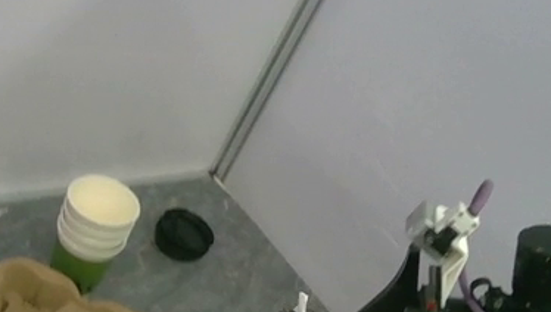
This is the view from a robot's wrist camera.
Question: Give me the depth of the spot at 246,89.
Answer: The distance between the lens and the spot at 246,89 is 46.6 inches.

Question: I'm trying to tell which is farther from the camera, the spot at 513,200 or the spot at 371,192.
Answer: Of the spot at 513,200 and the spot at 371,192, the more remote from the camera is the spot at 371,192.

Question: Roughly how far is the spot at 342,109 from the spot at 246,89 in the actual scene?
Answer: A string stretched from the spot at 342,109 to the spot at 246,89 would measure 7.7 inches.

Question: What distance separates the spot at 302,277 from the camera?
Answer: Along the camera's viewing axis, the spot at 302,277 is 44.4 inches out.

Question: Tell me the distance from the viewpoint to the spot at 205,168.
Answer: The distance from the camera to the spot at 205,168 is 49.8 inches.

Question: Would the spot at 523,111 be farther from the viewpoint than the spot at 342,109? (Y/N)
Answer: N

